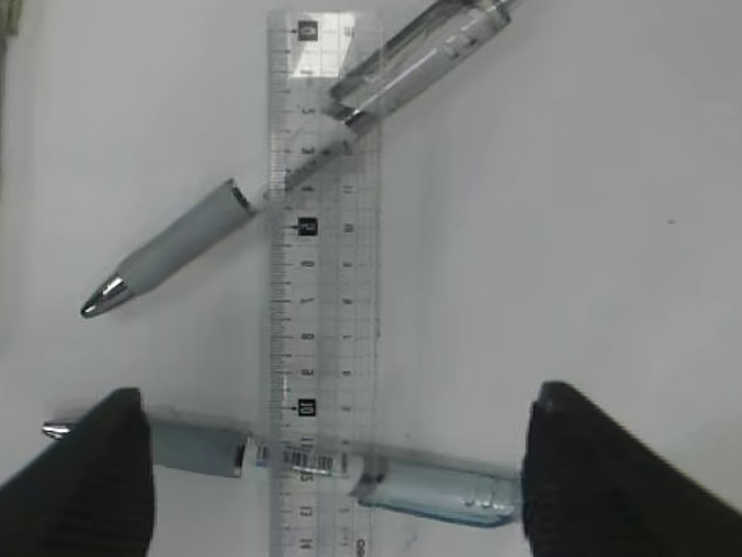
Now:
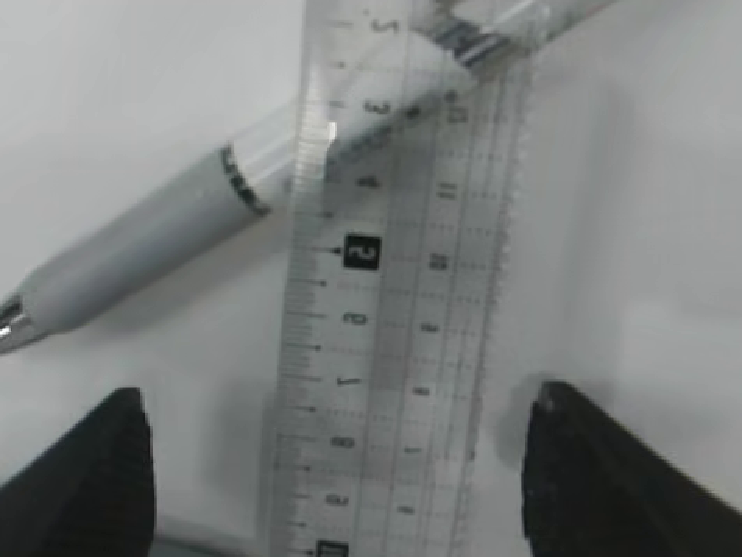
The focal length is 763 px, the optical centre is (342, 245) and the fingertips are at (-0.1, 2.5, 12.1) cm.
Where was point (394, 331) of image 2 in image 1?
[328, 267]
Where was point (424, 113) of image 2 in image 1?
[332, 152]
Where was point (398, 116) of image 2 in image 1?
[319, 154]
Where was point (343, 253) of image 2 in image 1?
[298, 228]
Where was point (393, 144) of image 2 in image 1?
[318, 169]
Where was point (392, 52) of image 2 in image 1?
[312, 123]
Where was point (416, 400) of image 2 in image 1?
[345, 307]
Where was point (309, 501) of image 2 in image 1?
[291, 375]
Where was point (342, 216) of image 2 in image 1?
[295, 208]
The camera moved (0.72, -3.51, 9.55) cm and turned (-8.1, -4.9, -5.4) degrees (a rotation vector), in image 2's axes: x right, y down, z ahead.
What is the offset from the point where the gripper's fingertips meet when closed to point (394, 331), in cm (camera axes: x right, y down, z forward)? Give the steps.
In image 1: (328, 267)
Lens distortion: small
With the camera's turn undone = (328, 267) rotated by (8.1, 4.9, 5.4) degrees = (397, 160)
Parallax in y = 160 - 331 = -171 px
Pixels from centre = 160 - 245 = -85 px
Depth = (focal length * move down - pixels from centre * move ahead) / parallax = (763 * (-3.51) - (-85) * 9.55) / (-171) = (-2678.13 - (-811.75)) / (-171) = -1866.38 / (-171) = 10.9 cm
Right of the camera = (x - centre x) * depth / focal length = (394 - 342) * 10.9 / 763 = 0.7 cm
Down from the camera = (y - centre y) * depth / focal length = (331 - 245) * 10.9 / 763 = 1.2 cm
From the fingertips = (right, down, depth) - fingertips = (0.7, 1.2, 10.9) - (-0.1, 2.5, 12.1) = (0.8, -1.3, -1.2) cm
Would closing now pinch that exact spot? maybe
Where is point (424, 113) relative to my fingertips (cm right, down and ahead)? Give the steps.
In image 1: (332, 152)
Lens distortion: small
With the camera's turn undone = (332, 152) rotated by (8.1, 4.9, 5.4) degrees = (412, 42)
Parallax in y = 42 - 113 = -71 px
Pixels from centre = 42 - 245 = -203 px
Depth = (focal length * move down - pixels from centre * move ahead) / parallax = (763 * (-3.51) - (-203) * 9.55) / (-71) = (-2678.13 - (-1938.65)) / (-71) = -739.48 / (-71) = 10.4 cm
Right of the camera = (x - centre x) * depth / focal length = (424 - 342) * 10.4 / 763 = 1.1 cm
Down from the camera = (y - centre y) * depth / focal length = (113 - 245) * 10.4 / 763 = -1.8 cm
From the fingertips = (right, down, depth) - fingertips = (1.1, -1.8, 10.4) - (-0.1, 2.5, 12.1) = (1.2, -4.3, -1.7) cm
Would closing now pinch that exact spot? no
